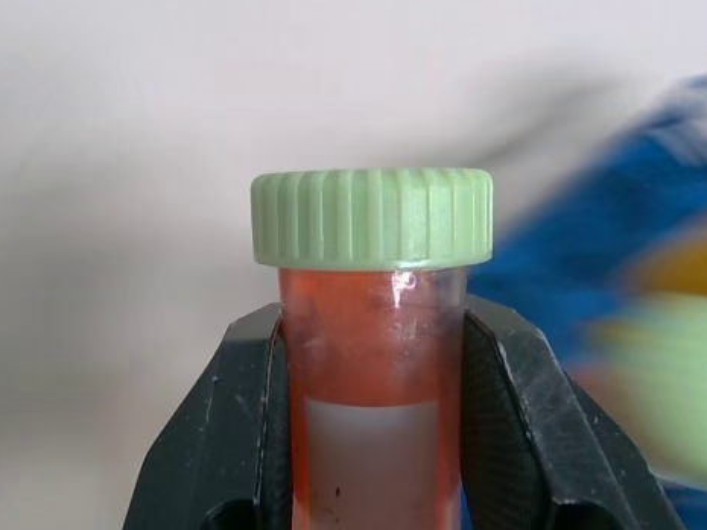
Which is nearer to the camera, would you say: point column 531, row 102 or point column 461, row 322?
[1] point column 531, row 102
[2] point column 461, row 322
2

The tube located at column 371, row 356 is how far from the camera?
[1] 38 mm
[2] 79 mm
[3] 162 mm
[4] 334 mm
2

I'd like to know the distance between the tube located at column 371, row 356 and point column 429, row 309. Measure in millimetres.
10 mm.

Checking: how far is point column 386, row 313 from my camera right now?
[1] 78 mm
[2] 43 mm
1

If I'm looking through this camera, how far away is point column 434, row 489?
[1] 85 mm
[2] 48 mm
1

